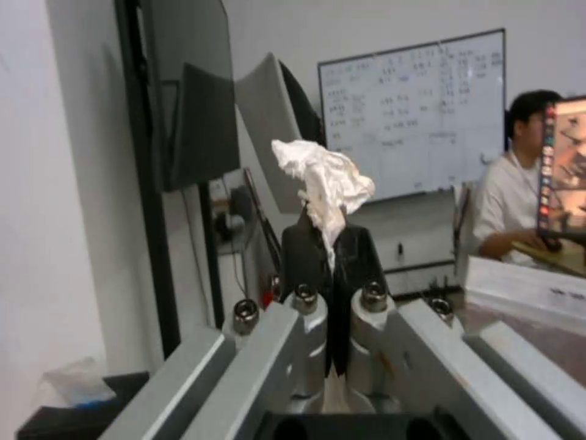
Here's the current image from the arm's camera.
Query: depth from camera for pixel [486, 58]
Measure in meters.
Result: 2.63 meters
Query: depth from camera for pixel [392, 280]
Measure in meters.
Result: 2.93 meters
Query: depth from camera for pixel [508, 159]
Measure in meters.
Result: 1.75 meters
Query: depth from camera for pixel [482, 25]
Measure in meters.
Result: 2.67 meters
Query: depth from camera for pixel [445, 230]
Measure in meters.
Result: 2.95 meters
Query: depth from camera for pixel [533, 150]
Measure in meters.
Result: 1.66 meters
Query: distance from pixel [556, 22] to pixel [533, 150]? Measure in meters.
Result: 1.76 meters
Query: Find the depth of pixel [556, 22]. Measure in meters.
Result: 2.66 meters
